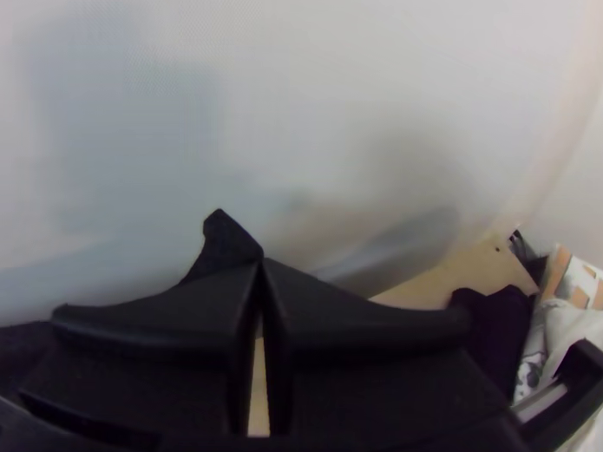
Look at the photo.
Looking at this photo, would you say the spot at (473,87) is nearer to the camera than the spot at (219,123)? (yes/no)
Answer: no
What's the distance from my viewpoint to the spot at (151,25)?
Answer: approximately 8.8 cm
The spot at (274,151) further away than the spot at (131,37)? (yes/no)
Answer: yes
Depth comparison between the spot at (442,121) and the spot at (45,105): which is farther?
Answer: the spot at (442,121)
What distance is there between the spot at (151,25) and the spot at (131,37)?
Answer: approximately 1.0 cm
